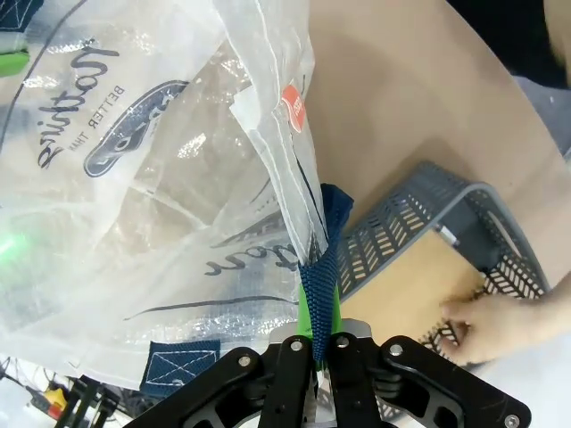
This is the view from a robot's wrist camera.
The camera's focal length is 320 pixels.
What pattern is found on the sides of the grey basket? Rows of cut-out holes
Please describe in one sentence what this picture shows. A robotic or hand-held gripper holds a dark blue strap of a translucent plastic bag above a tan surface, while a person's hand touches a grey perforated basket nearby.
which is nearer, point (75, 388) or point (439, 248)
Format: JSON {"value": "point (439, 248)"}
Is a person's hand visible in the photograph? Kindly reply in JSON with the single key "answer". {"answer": "yes"}
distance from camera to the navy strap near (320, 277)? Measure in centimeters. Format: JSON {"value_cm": 11.6}
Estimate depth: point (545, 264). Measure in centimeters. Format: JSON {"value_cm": 39.8}
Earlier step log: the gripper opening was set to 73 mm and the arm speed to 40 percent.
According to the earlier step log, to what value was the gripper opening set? 73 mm
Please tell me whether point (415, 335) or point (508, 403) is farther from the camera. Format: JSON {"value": "point (415, 335)"}
